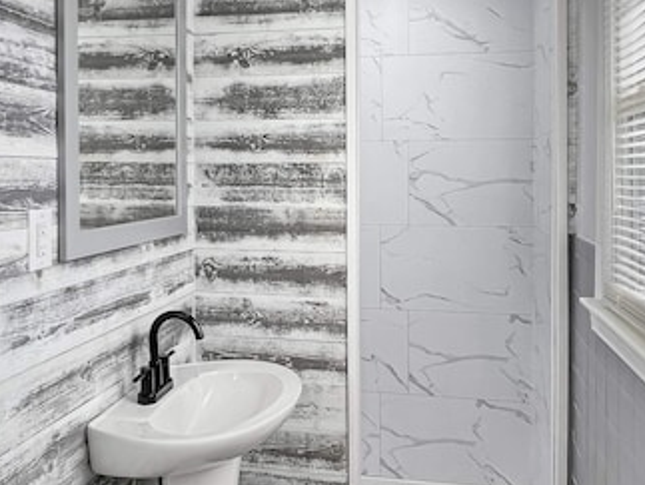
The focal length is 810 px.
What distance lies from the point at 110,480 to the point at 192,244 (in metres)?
0.90

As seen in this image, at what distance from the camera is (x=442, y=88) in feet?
12.2

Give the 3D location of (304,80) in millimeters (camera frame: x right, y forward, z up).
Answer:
(-59, 2691, 520)

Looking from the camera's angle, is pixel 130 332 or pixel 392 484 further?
pixel 392 484

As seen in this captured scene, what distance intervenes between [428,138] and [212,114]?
130 centimetres

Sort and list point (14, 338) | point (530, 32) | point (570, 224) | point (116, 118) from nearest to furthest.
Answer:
point (14, 338) → point (116, 118) → point (570, 224) → point (530, 32)

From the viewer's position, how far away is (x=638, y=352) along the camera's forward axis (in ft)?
4.87

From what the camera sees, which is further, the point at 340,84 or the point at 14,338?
the point at 340,84

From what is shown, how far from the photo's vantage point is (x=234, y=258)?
108 inches

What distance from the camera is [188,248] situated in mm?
2701

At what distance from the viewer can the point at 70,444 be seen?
1.88 meters

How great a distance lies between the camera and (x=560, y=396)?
2.55 metres

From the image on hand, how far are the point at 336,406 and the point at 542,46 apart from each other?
70.2 inches

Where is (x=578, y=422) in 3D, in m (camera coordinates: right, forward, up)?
(0.77, 2.41, -0.54)

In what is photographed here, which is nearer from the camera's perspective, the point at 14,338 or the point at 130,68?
the point at 14,338

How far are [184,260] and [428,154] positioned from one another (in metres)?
1.50

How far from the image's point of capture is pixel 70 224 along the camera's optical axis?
1848mm

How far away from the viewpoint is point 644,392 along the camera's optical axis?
5.17 ft

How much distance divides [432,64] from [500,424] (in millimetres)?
1662

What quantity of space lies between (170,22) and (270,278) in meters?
0.86

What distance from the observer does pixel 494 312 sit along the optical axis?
369cm

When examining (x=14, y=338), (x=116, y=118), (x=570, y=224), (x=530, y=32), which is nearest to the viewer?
(x=14, y=338)

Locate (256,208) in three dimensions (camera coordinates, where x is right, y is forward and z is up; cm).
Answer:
(-22, 273, 11)
